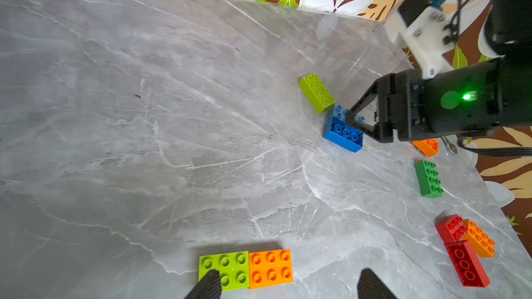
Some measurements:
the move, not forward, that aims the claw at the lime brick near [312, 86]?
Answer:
Right by 4.0 centimetres and up by 3.9 centimetres
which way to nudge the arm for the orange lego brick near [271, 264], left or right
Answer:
Left
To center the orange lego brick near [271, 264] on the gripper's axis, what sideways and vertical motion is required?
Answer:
Left by 1.9 centimetres and down by 10.3 centimetres
